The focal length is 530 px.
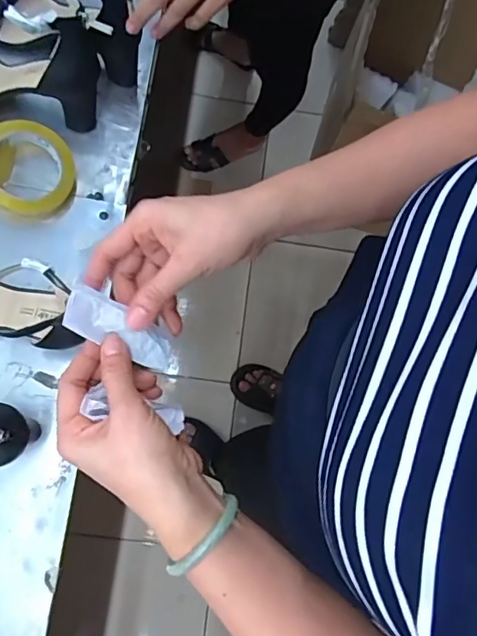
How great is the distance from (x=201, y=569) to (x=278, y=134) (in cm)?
130.1

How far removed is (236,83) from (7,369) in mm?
1173

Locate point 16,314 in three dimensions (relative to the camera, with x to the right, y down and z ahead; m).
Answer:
(-0.232, -0.003, 0.549)

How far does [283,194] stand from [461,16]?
1114 mm

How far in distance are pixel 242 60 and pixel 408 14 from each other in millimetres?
446

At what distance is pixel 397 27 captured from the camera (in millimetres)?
1250

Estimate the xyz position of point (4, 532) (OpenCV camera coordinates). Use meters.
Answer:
(-0.246, 0.225, 0.558)

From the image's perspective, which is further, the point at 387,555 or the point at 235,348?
the point at 235,348

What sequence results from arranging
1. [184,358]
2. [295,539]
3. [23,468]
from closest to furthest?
[295,539], [23,468], [184,358]

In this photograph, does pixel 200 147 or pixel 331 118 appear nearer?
pixel 331 118

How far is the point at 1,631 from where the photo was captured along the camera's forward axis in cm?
54.0

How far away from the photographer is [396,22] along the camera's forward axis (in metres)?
1.237

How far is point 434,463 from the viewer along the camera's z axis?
213 mm

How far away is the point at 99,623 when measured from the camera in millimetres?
1223

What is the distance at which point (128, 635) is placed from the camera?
1.239m

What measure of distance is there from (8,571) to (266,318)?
90.5cm

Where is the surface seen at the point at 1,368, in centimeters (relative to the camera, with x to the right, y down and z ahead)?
(-26.5, 5.6, 58.7)

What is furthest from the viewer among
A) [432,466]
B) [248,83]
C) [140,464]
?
[248,83]

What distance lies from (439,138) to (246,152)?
1.118 m

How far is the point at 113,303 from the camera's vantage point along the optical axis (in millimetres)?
361

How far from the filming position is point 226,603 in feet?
1.039

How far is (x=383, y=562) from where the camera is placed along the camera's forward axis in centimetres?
21.9

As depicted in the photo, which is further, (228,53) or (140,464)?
(228,53)
